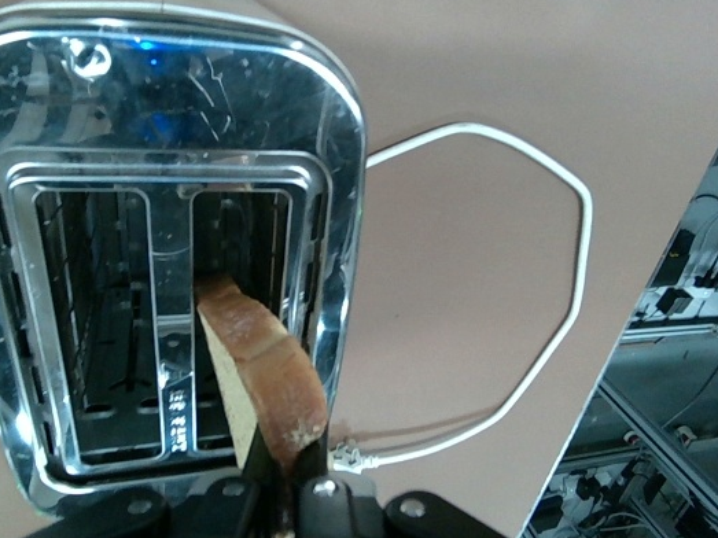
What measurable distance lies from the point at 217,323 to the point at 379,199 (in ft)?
0.87

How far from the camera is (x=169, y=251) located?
0.20 meters

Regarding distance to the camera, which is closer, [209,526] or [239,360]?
[209,526]

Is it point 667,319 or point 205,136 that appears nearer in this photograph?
point 205,136

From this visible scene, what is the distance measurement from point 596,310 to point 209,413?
0.45 m

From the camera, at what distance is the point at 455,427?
23.66 inches

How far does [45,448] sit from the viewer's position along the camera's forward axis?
0.749ft

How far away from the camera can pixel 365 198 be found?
1.361ft

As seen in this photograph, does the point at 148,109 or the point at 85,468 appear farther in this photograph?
the point at 85,468

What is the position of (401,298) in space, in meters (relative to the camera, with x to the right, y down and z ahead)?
(0.037, 0.026, 0.480)

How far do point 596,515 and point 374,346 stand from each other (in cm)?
219.4

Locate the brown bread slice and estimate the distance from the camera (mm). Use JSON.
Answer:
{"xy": [267, 365], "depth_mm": 145}

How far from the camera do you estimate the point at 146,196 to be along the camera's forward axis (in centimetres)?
18.3

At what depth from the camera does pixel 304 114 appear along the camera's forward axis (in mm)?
187

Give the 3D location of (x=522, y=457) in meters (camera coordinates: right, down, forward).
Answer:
(0.203, 0.235, 0.678)

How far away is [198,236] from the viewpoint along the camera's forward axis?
0.21m

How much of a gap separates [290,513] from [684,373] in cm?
237.1

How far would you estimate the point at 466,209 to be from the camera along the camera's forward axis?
0.45 meters
